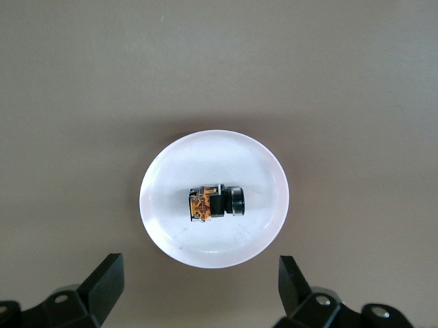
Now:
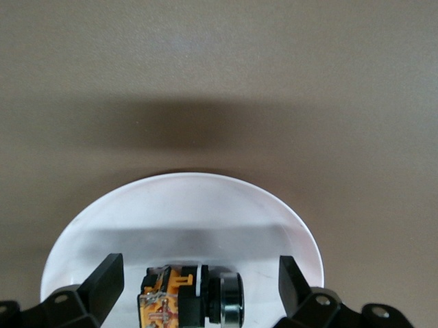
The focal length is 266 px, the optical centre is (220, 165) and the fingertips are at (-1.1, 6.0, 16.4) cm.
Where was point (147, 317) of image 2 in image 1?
[193, 209]
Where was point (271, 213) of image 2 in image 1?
[257, 154]
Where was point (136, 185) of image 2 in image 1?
[185, 138]
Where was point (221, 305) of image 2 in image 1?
[232, 203]
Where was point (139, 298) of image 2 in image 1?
[189, 198]
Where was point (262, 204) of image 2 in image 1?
[251, 148]
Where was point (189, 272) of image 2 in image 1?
[214, 188]
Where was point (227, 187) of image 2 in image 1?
[232, 139]
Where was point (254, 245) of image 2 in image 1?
[249, 173]
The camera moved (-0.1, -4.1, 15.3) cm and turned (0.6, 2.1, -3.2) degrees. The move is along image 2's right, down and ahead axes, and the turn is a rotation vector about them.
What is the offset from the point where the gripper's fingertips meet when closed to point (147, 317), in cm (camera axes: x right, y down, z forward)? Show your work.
In image 1: (193, 209)
Lens distortion: small
With the camera's turn undone = (193, 209) rotated by (-0.6, -2.1, 3.2) degrees = (181, 210)
Shift in y = 210 - 317 = -107 px
Pixels from centre = 210 - 165 = 45 px
Depth = (focal length × move down - pixels from centre × move ahead) / shift = (266 × (-4.1) - 45 × 15.3) / (-107) = (-1090.6 - 688.5) / (-107) = -1779.1 / (-107) = 16.6 cm
Right of the camera ≈ -4.7 cm
Down from the camera ≈ 9.6 cm
Offset = (right, down, depth) - fingertips = (-4.7, 9.6, 16.6) - (-1.1, 6.0, 16.4) = (-3.6, 3.6, 0.2) cm
If I closed now, would that point be between the fingertips? no
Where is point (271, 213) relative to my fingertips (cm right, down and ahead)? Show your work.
In image 1: (257, 154)
Lens distortion: small
With the camera's turn undone = (257, 154) rotated by (-0.6, -2.1, 3.2) degrees = (248, 159)
Shift in y = 159 - 213 = -54 px
Pixels from centre = 159 - 165 = -6 px
Depth = (focal length × move down - pixels from centre × move ahead) / shift = (266 × (-4.1) - (-6) × 15.3) / (-54) = (-1090.6 - (-91.8)) / (-54) = -998.8 / (-54) = 18.5 cm
Right of the camera = (x - centre x) × depth / focal length = (271 - 220) × 18.5 / 266 = 3.5 cm
Down from the camera = (y - centre y) × depth / focal length = (213 - 165) × 18.5 / 266 = 3.3 cm
Offset = (right, down, depth) - fingertips = (3.5, 3.3, 18.5) - (-1.1, 6.0, 16.4) = (4.6, -2.7, 2.1) cm
If I closed now, would that point be between the fingertips? no
